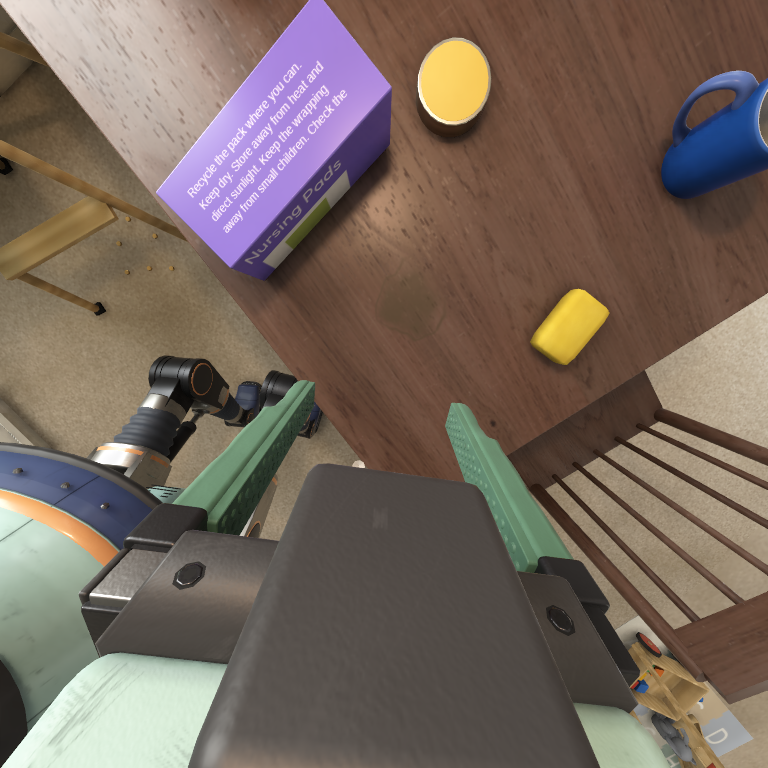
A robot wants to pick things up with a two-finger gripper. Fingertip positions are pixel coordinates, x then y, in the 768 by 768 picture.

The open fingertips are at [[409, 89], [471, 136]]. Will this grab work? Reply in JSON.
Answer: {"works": true}

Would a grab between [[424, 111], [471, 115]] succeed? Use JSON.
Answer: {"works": false, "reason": "too_narrow"}

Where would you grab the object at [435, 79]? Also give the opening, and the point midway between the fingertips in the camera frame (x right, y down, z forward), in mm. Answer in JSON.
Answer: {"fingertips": [[411, 100], [485, 114]], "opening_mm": 90, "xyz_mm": [77, -331, 333]}

